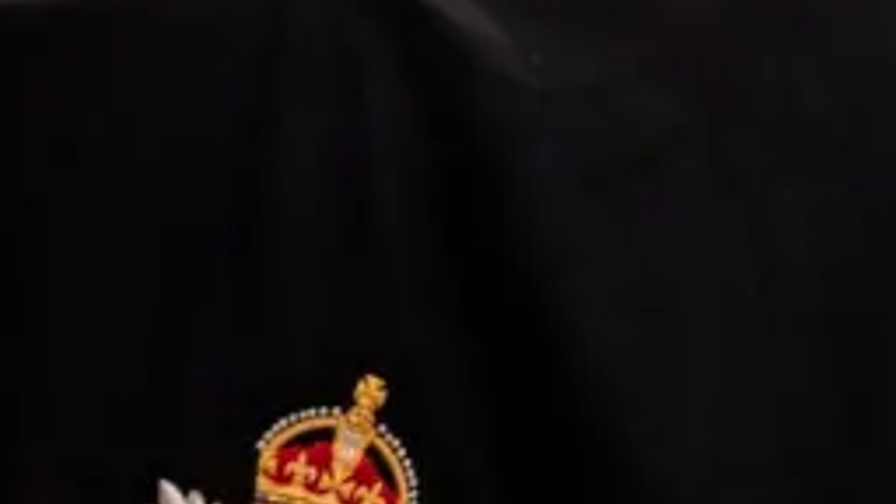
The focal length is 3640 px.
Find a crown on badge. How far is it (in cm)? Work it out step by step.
Location: (337, 470)
Edge pixels: (260, 446), (414, 491)
Apparent size = √((414 − 260)² + (491 − 446)²) = 160 px
Real size ≈ 6.6 cm
Distance = focal length × real size ÷ apparent size = 3640 × 6.6 ÷ 160 = 150.2 cm
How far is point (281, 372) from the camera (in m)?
1.496
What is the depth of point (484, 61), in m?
1.502
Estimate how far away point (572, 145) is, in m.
1.507
